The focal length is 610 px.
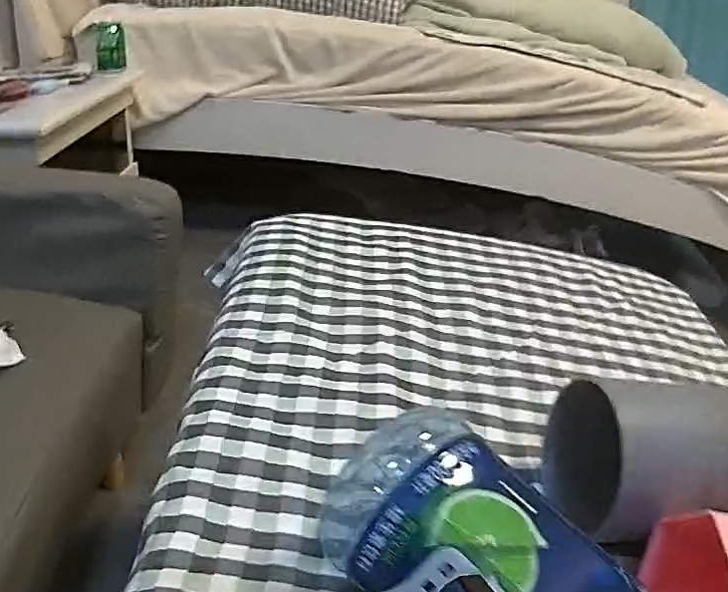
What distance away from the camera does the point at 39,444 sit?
0.51 metres

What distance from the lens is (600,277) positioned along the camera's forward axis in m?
0.50

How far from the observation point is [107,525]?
2.473 feet

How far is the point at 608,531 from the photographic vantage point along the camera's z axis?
23.2 cm

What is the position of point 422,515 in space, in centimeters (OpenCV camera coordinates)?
(2.0, 6.5, 17.9)

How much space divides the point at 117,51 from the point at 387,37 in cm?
60.4

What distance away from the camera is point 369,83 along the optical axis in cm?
138.2

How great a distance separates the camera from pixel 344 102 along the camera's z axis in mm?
1401

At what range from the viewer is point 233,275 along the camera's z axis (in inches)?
16.72

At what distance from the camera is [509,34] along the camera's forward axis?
169.3 centimetres

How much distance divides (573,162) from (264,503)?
4.477 feet

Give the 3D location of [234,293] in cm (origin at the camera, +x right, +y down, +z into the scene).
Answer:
(-8.3, -0.2, 39.1)

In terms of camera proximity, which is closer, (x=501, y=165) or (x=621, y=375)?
(x=621, y=375)

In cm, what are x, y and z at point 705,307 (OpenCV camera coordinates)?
(108.0, -1.6, 170.4)

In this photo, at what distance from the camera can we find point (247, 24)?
132.9 centimetres

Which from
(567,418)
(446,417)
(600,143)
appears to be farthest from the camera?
(600,143)

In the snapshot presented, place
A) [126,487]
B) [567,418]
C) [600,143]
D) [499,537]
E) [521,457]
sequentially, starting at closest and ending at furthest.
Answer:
[499,537], [567,418], [521,457], [126,487], [600,143]

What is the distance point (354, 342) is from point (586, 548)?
0.21 meters

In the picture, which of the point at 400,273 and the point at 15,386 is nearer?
the point at 400,273

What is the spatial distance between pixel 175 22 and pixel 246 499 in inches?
53.09

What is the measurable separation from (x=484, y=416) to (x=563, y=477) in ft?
0.20

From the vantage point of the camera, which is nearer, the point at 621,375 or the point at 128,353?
the point at 621,375

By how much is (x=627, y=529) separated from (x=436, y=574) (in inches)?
4.34
